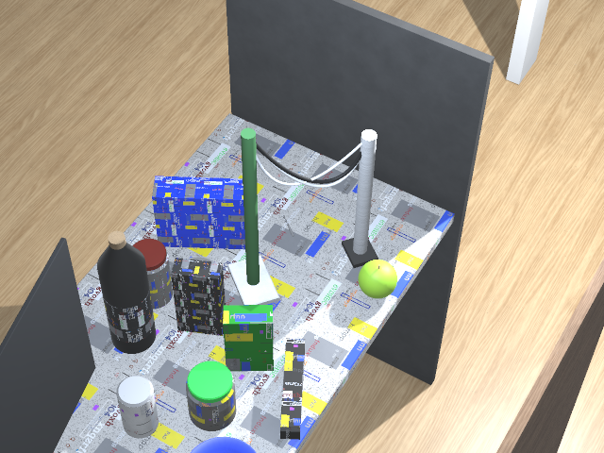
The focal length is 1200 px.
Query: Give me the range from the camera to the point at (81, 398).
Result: Approximately 227 centimeters.
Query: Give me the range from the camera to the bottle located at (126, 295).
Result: Approximately 219 centimeters.
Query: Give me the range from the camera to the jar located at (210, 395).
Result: Approximately 215 centimeters.
